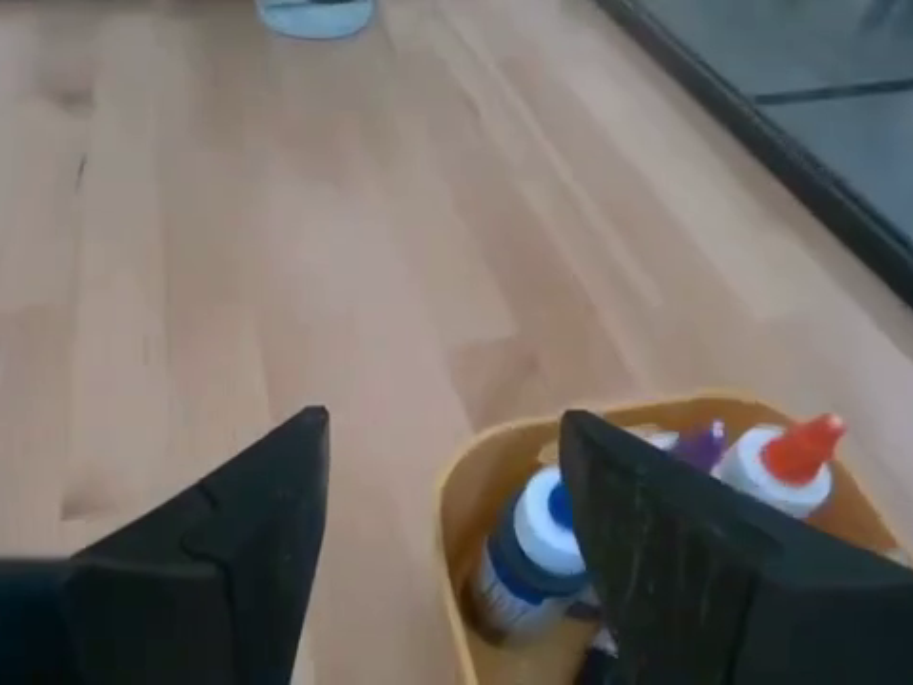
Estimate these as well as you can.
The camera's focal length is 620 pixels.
- Vertically, in the gripper's view, how far is the small bottle located at (773, 465) from the jaws' center line?
- 46 mm down
- Vertically, in the gripper's view, how far is the tan tray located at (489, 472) from the jaws' center line?
- 65 mm down
- Identify whether the small bottle located at (773, 465) is left or right of the gripper in the image.
- right
- How far must I translate sideways so my jaws align with the tan tray?
- 25 mm right
- How far ahead, along the approach direction, is the small bottle located at (773, 465) from the gripper fingers?
- ~67 mm
